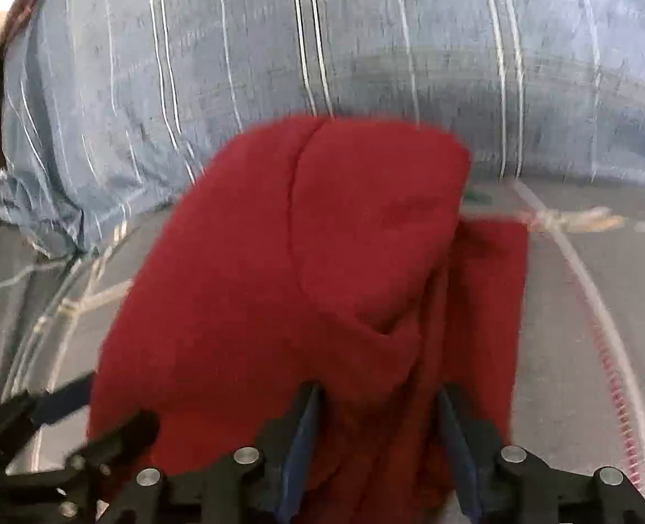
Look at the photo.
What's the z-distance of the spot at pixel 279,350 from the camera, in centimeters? 12.6 cm
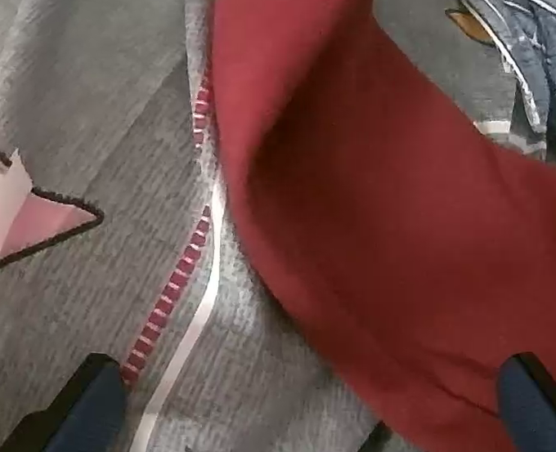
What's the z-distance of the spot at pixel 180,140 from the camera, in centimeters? 14.6 cm
